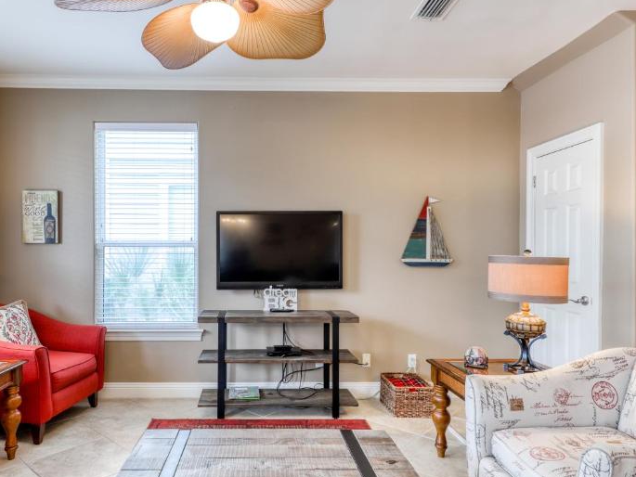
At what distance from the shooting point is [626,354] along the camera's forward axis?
6.98 feet

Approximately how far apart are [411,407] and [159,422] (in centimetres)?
183

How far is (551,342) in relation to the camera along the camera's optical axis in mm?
3478

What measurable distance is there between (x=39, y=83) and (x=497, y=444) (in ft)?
13.0

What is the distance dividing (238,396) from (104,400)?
112 cm

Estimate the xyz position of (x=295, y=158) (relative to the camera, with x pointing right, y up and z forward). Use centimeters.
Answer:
(-21, 66, 361)

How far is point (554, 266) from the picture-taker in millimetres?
2335

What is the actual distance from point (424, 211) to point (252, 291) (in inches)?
61.9

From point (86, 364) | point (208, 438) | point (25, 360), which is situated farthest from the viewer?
point (86, 364)

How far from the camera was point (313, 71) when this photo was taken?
136 inches

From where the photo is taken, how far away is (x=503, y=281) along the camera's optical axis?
2438 mm

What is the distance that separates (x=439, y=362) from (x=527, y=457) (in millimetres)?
926

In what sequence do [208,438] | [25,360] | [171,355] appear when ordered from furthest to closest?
[171,355] > [25,360] > [208,438]

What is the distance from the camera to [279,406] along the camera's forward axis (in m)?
3.15

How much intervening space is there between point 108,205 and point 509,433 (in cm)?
316

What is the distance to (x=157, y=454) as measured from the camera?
1562 mm

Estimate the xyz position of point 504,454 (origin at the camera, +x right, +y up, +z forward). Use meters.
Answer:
(0.77, -0.91, 1.85)

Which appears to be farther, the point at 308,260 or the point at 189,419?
the point at 308,260

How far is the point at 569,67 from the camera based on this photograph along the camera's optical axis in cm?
339

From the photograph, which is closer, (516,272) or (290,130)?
(516,272)

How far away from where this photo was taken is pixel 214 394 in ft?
10.6

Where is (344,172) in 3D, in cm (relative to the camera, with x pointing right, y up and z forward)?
(20, 54, 366)

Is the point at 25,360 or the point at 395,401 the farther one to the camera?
the point at 395,401
